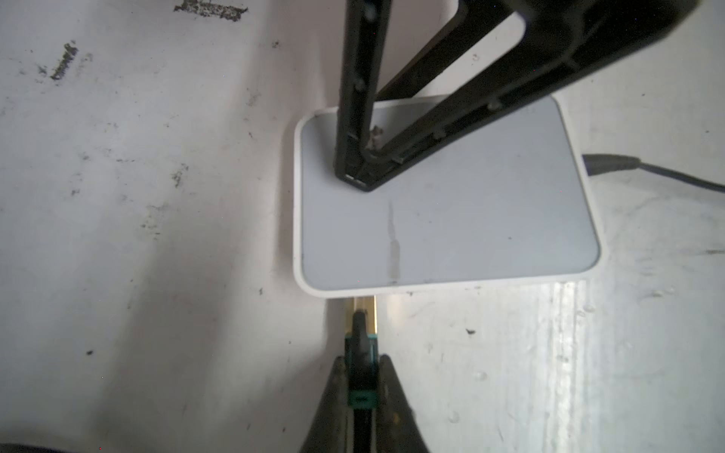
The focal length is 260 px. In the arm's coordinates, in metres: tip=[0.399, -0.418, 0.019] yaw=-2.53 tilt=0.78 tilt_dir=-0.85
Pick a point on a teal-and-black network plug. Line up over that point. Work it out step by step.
Teal-and-black network plug: pixel (361, 341)
Spot straight below the gripper: (358, 368)
Error right in the picture ≈ 0.002 m
Error up in the picture ≈ 0.010 m
Picture right, in the arm's axes = (cos(yaw), sin(yaw)) = (cos(-2.53), sin(-2.53)) = (-0.819, -0.574)
Picture up, in the arm's axes = (-sin(yaw), cos(yaw)) = (0.574, -0.819)
Move = error right × picture right + error up × picture up = 0.002 × (-0.819, -0.574) + 0.010 × (0.574, -0.819) = (0.004, -0.009) m
New position = tip + move = (0.399, -0.418) + (0.004, -0.009) = (0.403, -0.427) m
Length of the move = √(0.004² + (-0.009)²) = 0.010 m
Lined up to begin with (within 0.02 m)? 0.010 < 0.02, so yes
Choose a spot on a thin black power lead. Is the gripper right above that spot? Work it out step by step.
Thin black power lead: pixel (610, 164)
Spot straight below the gripper: (358, 368)
Error right in the picture ≈ 0.106 m
Error up in the picture ≈ 0.073 m
Picture right, in the arm's axes = (cos(yaw), sin(yaw)) = (cos(-2.53), sin(-2.53)) = (-0.819, -0.574)
Picture up, in the arm's axes = (-sin(yaw), cos(yaw)) = (0.574, -0.819)
Move = error right × picture right + error up × picture up = 0.106 × (-0.819, -0.574) + 0.073 × (0.574, -0.819) = (-0.045, -0.121) m
New position = tip + move = (0.399, -0.418) + (-0.045, -0.121) = (0.354, -0.539) m
Length of the move = √((-0.045)² + (-0.121)²) = 0.129 m
Lined up (within 0.02 m)? 0.129 ≥ 0.02, so no
